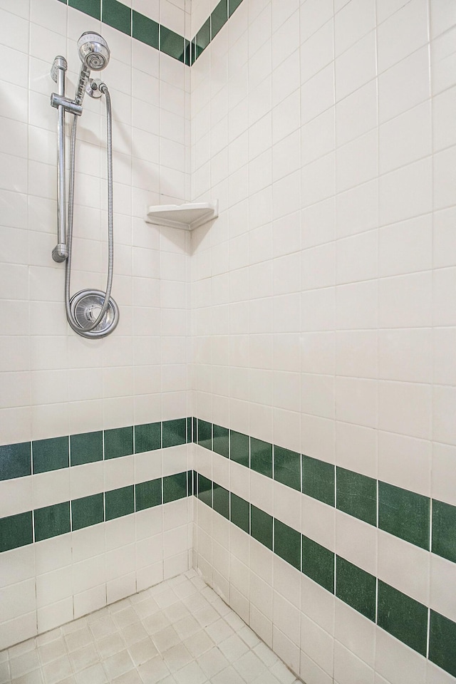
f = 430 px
<question>How far from the camera would you say the round chrome shower control is in meters?</question>
<answer>1.203 m</answer>
<question>How far does the green accent tile @ column 402, row 617 lie from the point of view of this shot in meters?</question>
<answer>0.807 m</answer>
<question>Can you estimate how wide the round chrome shower control actually is in meters?</question>
<answer>0.147 m</answer>
<question>The corner soap dish length in meters?</question>
<answer>0.216 m</answer>
<question>What is the maximum extent of the green accent tile @ column 402, row 617 in meters?</question>
<answer>0.163 m</answer>
